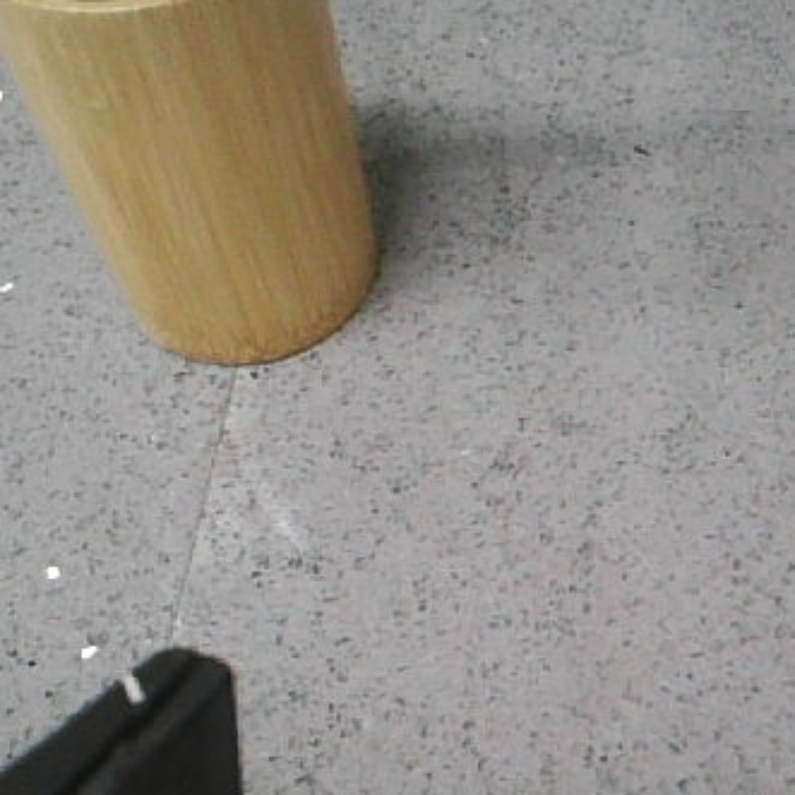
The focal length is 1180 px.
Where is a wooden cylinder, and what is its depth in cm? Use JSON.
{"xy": [171, 102], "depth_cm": 27.9}
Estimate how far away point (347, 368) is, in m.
0.36
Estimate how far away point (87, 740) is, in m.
0.09
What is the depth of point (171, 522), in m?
0.34
